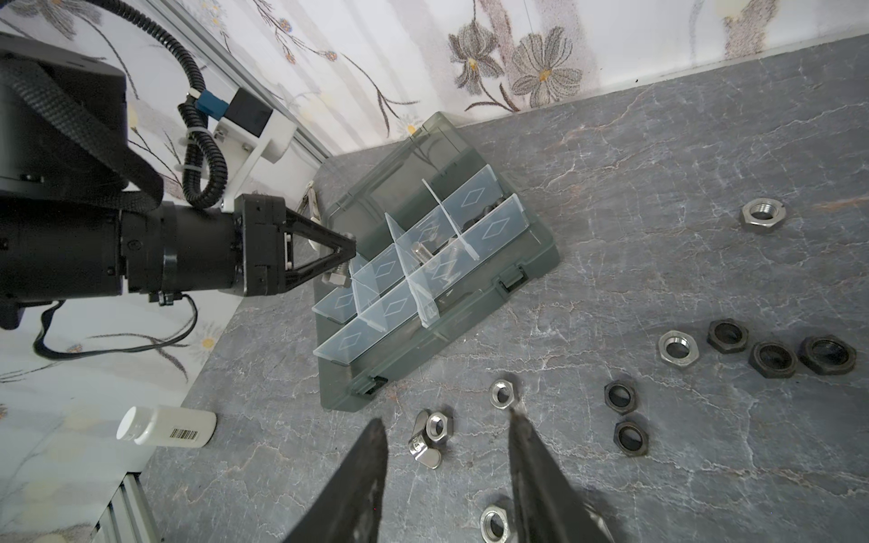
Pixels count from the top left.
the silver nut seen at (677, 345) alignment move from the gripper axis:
Right by 18.0 cm, down by 7.4 cm
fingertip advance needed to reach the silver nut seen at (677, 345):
11.9 cm
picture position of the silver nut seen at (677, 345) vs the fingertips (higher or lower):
Higher
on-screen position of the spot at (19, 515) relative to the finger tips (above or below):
Below
